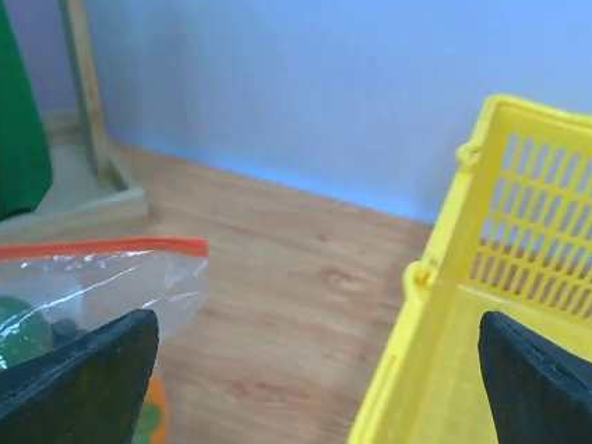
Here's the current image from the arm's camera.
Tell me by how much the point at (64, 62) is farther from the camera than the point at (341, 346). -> The point at (64, 62) is farther by 22.6 cm.
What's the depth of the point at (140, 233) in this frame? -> 69.4 cm from the camera.
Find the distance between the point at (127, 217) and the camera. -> That's 67.9 cm.
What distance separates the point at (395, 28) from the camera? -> Depth: 64.7 cm.
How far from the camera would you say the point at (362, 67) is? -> Its depth is about 68.5 cm.
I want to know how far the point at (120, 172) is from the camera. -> It's 70.5 cm away.
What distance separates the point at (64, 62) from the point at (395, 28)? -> Roughly 46.9 cm in a straight line.
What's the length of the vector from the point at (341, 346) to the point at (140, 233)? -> Straight line: 29.4 cm.
